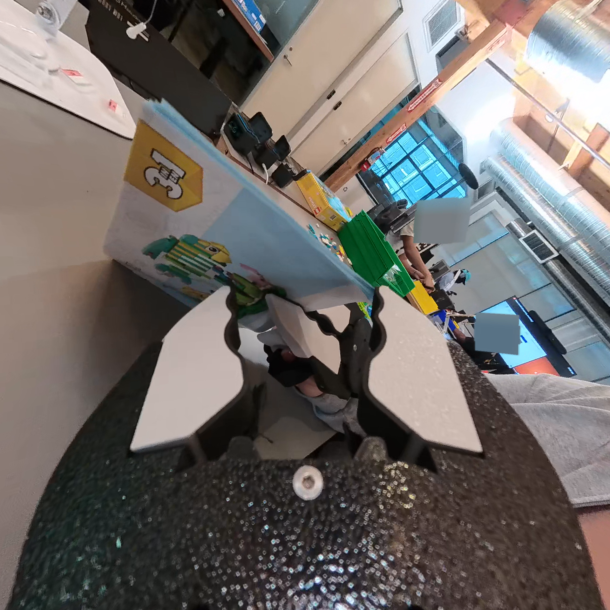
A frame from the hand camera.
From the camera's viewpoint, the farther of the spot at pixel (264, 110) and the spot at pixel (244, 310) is the spot at pixel (264, 110).
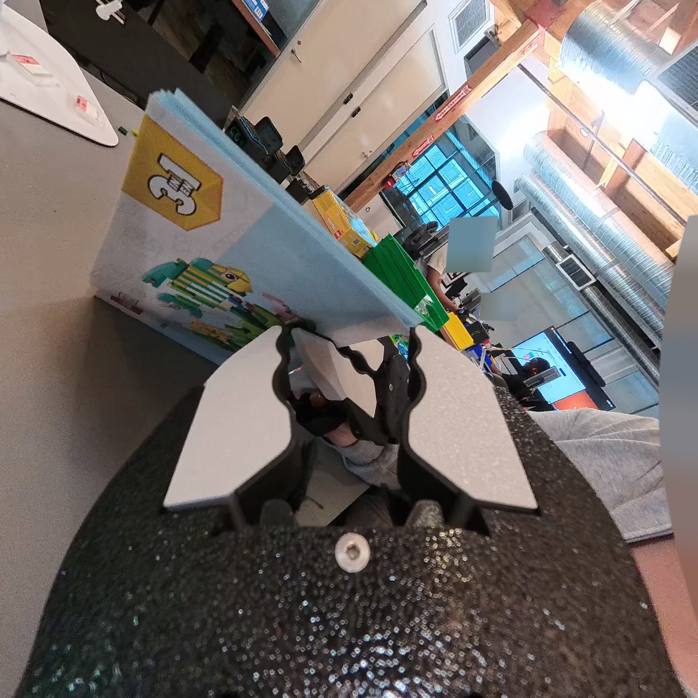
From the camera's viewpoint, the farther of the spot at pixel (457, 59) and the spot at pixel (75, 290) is the spot at pixel (457, 59).
